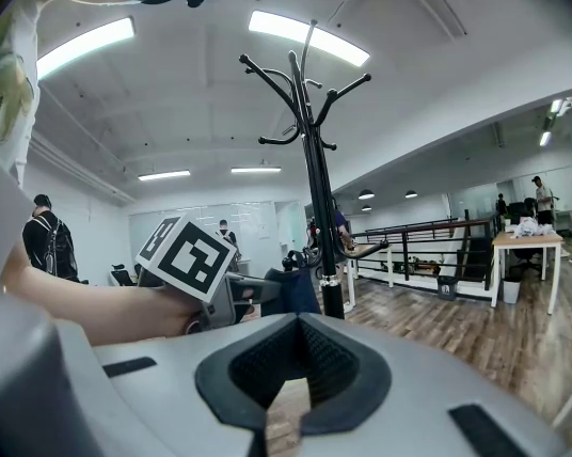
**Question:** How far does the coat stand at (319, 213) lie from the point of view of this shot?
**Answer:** 0.38 m

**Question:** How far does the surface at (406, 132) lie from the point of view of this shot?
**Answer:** 1.86 m

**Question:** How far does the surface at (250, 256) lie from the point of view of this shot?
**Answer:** 4.16 m

